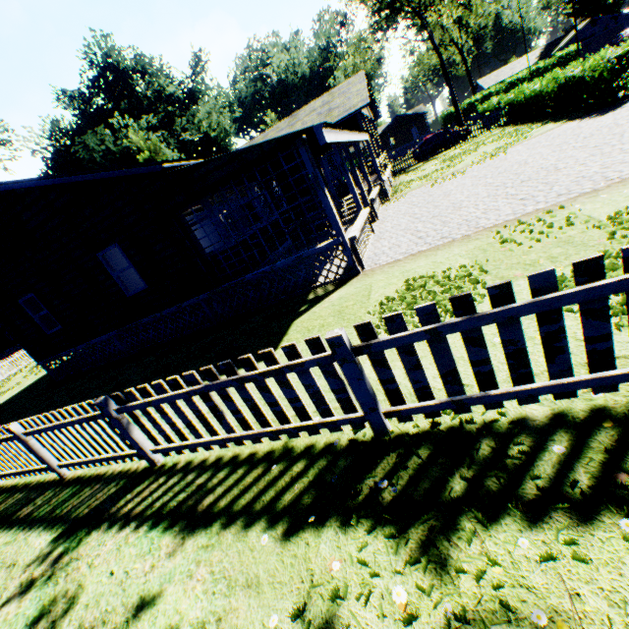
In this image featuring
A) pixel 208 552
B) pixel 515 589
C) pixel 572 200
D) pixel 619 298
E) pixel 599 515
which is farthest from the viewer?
pixel 572 200

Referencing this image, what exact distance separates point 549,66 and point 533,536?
7152 centimetres

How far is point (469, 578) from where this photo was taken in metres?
2.01

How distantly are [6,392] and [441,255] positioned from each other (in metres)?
23.6

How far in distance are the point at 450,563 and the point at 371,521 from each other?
2.13 ft

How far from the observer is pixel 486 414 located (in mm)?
2979

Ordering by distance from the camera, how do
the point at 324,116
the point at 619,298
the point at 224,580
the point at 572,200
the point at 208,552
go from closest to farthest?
the point at 224,580 < the point at 208,552 < the point at 619,298 < the point at 572,200 < the point at 324,116

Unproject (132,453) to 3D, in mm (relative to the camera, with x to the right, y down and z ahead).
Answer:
(-2765, 2109, 4770)

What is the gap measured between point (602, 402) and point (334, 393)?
89.7 inches

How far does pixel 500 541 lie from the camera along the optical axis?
2088 mm

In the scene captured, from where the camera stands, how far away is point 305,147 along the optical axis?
7.16m

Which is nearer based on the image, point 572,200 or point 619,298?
point 619,298

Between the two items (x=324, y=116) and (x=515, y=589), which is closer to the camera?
(x=515, y=589)

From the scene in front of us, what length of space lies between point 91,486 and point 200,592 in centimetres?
346

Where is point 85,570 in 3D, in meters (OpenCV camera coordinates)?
(-2.57, 2.86, 3.52)

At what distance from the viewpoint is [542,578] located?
1.86 metres

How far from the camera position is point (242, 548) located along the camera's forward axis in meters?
2.89

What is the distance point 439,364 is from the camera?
2.81 m

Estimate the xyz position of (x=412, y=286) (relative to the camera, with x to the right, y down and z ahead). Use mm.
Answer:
(1892, -542, 6086)

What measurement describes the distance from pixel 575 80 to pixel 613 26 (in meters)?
65.3

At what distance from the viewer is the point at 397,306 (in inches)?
222

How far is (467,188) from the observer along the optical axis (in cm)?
1135

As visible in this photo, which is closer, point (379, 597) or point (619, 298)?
point (379, 597)
